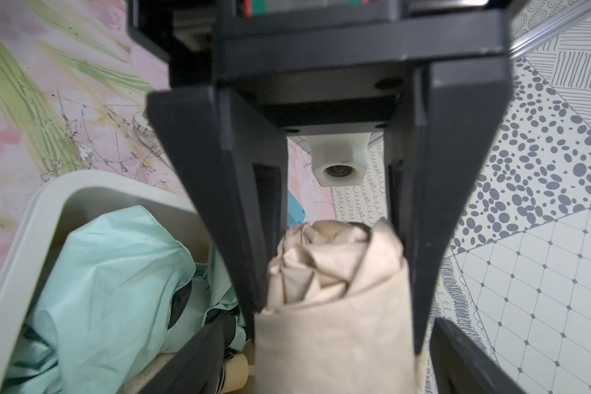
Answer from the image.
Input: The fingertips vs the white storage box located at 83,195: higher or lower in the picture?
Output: Lower
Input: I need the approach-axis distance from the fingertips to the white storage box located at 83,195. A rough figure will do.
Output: Approx. 8 cm
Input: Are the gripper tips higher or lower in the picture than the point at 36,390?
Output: Higher
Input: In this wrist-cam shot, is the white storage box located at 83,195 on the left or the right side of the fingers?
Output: Left
